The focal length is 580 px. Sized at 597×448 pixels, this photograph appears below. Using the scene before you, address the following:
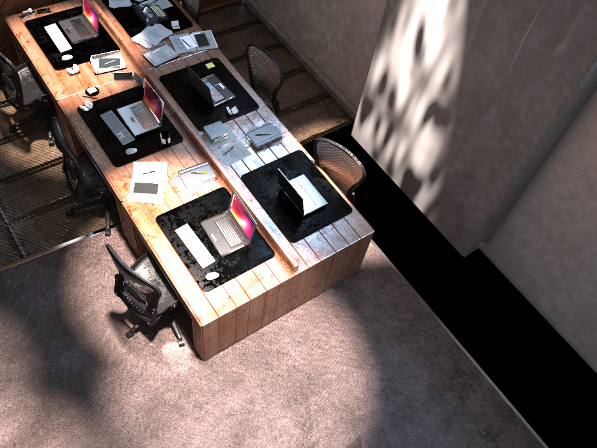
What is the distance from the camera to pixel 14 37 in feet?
20.3

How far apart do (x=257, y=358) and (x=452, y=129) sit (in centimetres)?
267

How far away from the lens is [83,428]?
15.2 feet

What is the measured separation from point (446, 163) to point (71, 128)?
3553 millimetres

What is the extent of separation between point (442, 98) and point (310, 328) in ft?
7.81

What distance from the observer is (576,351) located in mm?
5522

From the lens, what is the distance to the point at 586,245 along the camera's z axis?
4.89 meters

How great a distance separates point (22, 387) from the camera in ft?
15.6

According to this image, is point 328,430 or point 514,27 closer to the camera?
point 514,27

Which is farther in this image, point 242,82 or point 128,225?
point 242,82

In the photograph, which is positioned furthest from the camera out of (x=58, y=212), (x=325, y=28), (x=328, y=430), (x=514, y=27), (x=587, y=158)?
(x=325, y=28)

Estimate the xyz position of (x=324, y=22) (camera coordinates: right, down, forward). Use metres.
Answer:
(0.29, -2.32, 6.70)

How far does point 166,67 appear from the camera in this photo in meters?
6.00

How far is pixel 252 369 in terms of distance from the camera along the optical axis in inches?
199

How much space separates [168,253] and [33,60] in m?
2.66

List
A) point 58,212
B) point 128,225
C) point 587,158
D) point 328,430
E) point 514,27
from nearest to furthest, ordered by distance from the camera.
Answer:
point 514,27 < point 587,158 < point 328,430 < point 128,225 < point 58,212

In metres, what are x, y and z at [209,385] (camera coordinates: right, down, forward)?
(-0.76, 1.37, 4.93)

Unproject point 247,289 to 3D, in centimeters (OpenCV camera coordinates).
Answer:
(-41, 52, 467)

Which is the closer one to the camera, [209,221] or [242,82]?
[209,221]

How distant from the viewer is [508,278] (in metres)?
5.90

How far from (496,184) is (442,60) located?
1165mm

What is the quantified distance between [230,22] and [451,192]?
3941mm

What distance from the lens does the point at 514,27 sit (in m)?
4.21
